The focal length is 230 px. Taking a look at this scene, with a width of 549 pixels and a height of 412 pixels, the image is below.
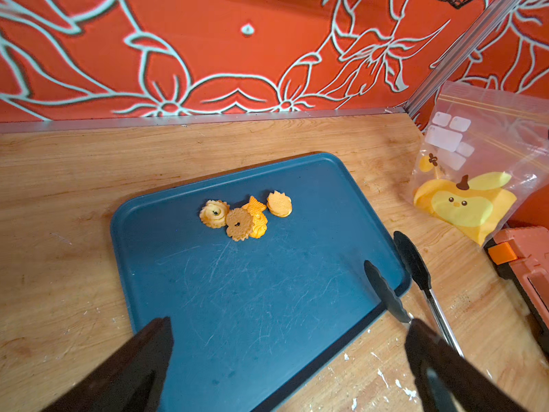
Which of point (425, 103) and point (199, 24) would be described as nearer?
point (199, 24)

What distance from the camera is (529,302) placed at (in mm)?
424

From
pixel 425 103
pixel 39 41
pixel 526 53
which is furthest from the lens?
pixel 425 103

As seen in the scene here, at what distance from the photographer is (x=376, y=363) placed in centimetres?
30.4

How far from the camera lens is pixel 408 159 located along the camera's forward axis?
55.1 centimetres

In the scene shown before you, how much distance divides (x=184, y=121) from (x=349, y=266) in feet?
1.162

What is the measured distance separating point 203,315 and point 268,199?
6.45 inches

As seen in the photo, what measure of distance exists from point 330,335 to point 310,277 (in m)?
0.072

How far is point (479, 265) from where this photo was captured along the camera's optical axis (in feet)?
1.487

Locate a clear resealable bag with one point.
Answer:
[484, 160]

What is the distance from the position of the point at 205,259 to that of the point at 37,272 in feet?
0.520

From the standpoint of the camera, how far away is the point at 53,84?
309 millimetres

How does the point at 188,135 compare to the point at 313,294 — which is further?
the point at 188,135

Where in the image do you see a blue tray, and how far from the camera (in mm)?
(259, 303), 292 mm

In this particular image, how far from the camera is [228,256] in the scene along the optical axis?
30.8 cm

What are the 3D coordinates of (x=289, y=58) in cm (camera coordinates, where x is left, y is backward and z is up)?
(-2.7, -41.1, 25.1)

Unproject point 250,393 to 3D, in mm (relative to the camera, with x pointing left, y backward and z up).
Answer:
(24, -249, -184)

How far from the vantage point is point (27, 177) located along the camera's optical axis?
0.287 metres

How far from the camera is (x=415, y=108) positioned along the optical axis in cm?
69.6
